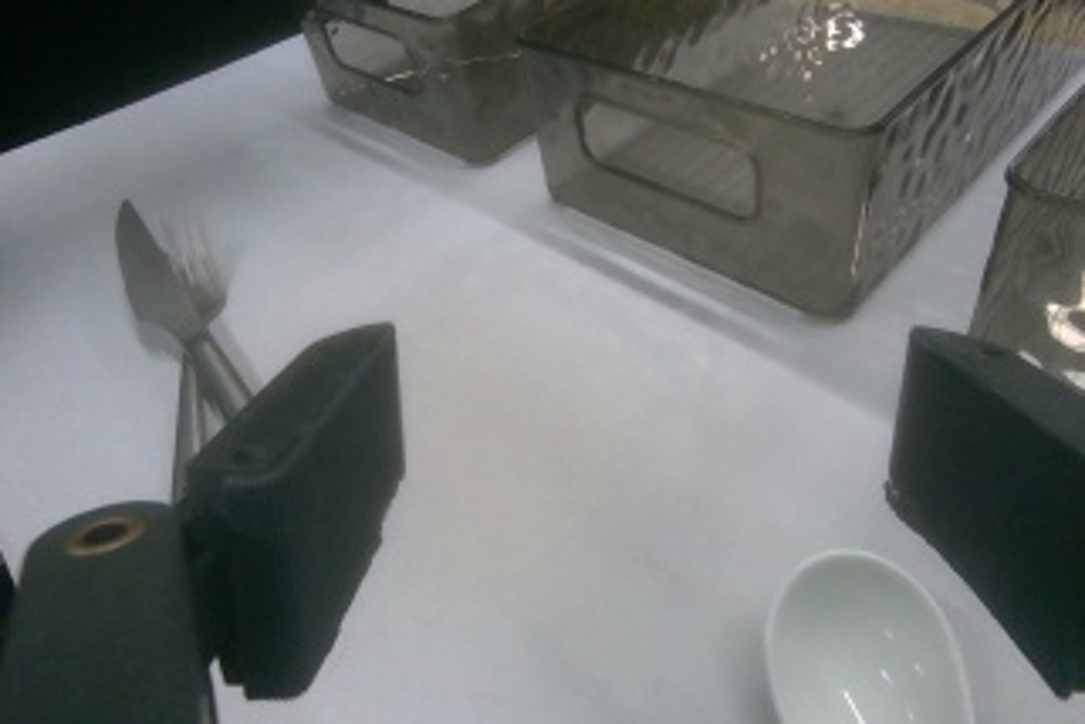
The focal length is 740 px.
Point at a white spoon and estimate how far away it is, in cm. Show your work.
Pixel: (870, 644)
Edge pixels: (765, 636), (954, 636)
Size in the image = 954 - 765 = 189 px
Actual size ≈ 4.2 cm
Depth = focal length · actual size / size in the image = 740 · 4.2 / 189 = 16.4 cm
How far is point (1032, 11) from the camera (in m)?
0.271
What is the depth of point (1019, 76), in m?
0.292
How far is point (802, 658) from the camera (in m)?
0.167
